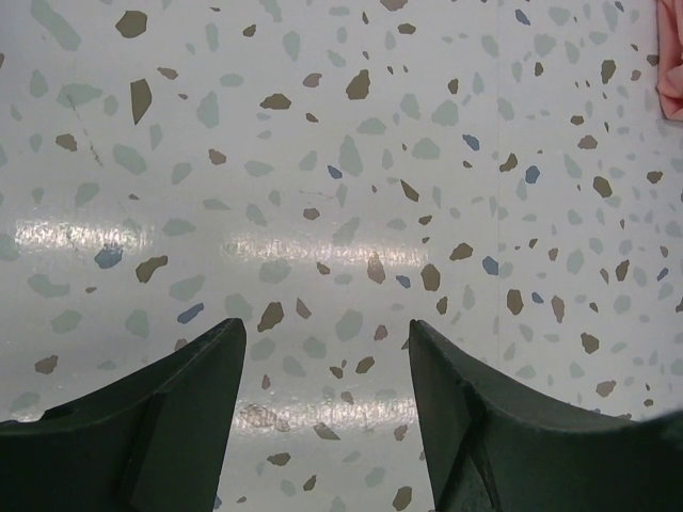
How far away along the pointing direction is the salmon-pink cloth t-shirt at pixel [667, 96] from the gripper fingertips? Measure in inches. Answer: 10.5 in from the fingertips.
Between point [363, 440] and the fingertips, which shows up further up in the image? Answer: The fingertips are further up in the image.
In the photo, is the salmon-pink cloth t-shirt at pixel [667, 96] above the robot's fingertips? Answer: Yes.
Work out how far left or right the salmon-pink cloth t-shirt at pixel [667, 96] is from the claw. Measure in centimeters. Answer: 29.2 cm right, roughly.
